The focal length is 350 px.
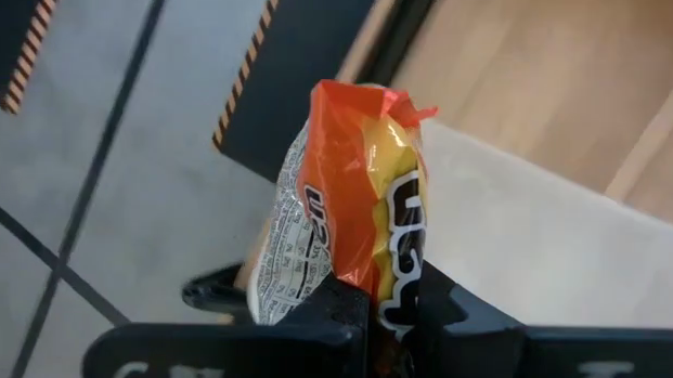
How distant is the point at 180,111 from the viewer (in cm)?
127.2

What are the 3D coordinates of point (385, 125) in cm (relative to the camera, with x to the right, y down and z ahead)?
(1.1, -1.4, 7.6)

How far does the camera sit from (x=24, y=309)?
4.919 ft

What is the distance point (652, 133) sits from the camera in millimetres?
194

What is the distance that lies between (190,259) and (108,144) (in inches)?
23.17

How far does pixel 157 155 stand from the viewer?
4.268ft

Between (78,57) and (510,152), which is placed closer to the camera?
(510,152)

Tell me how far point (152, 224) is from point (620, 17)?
1.41m

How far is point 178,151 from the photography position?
126.7cm

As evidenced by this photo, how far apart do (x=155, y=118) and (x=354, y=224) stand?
1431 millimetres

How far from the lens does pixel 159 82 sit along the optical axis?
130.8 centimetres

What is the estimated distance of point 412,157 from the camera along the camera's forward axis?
7.4 cm

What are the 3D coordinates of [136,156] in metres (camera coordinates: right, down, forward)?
(-0.761, -0.123, 1.338)

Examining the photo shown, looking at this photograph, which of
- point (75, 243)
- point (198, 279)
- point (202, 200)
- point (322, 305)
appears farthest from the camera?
point (75, 243)

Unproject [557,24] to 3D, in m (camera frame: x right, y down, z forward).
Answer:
(0.135, -0.101, 0.211)

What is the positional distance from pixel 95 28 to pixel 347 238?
181.2 cm

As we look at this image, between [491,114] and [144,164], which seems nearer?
[491,114]

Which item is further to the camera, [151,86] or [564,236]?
[151,86]

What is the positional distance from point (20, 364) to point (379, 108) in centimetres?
210.7

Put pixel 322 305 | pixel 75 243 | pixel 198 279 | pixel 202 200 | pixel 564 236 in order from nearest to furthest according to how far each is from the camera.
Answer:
pixel 322 305 → pixel 564 236 → pixel 198 279 → pixel 202 200 → pixel 75 243

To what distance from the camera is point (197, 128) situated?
1.24 meters

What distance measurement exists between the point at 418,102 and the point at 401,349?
191 mm

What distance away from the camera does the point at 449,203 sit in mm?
230
